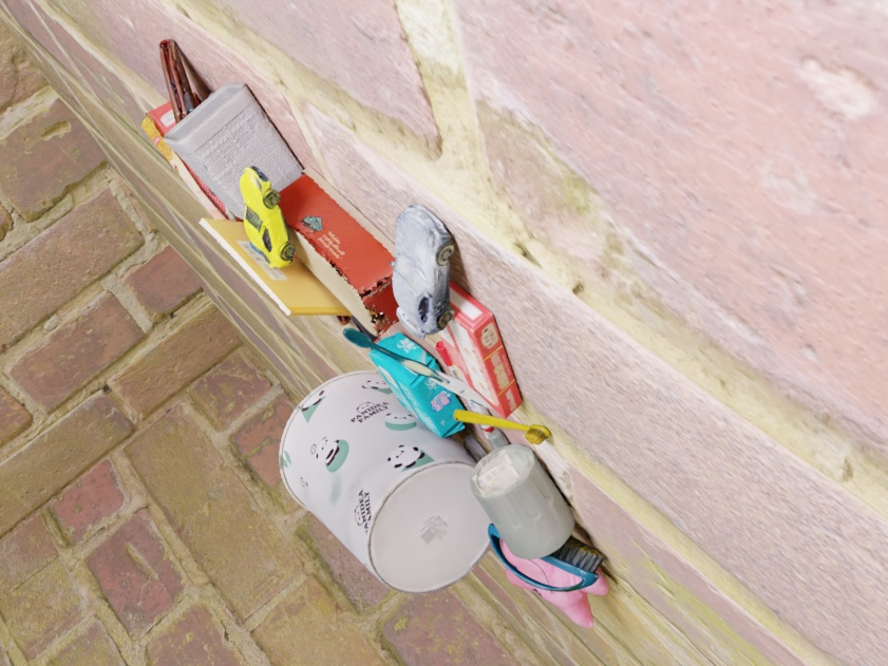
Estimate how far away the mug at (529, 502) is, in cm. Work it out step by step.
Edges: (490, 451), (554, 552)
True size parallel to the image plane ≈ 13.4 cm
Apparent size = √((554 − 490)² + (552 − 451)²) = 120 px
Focal length ≈ 970 px
Distance from the camera = focal length × true size / apparent size = 970 × 13.4 / 120 = 108.3 cm
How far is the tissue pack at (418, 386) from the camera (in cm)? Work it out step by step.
Edges: (385, 337), (456, 433)
True size parallel to the image plane ≈ 14.5 cm
Apparent size = √((456 − 385)² + (433 − 337)²) = 119 px
Distance from the camera = focal length × true size / apparent size = 970 × 14.5 / 119 = 118.2 cm
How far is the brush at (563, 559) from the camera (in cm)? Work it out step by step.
Edges: (490, 544), (604, 561)
True size parallel to the image plane ≈ 13.6 cm
Apparent size = √((604 − 490)² + (561 − 544)²) = 115 px
Distance from the camera = focal length × true size / apparent size = 970 × 13.6 / 115 = 114.7 cm
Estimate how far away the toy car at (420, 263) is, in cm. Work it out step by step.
Edges: (426, 208), (419, 336)
True size parallel to the image plane ≈ 10.6 cm
Apparent size = √((426 − 419)² + (336 − 208)²) = 128 px
Distance from the camera = focal length × true size / apparent size = 970 × 10.6 / 128 = 80.3 cm
